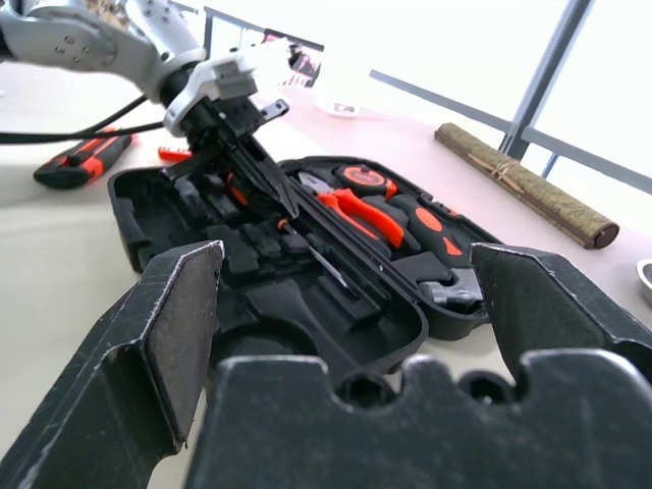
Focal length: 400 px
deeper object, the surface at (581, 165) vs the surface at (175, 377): the surface at (581, 165)
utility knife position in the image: (76, 164)
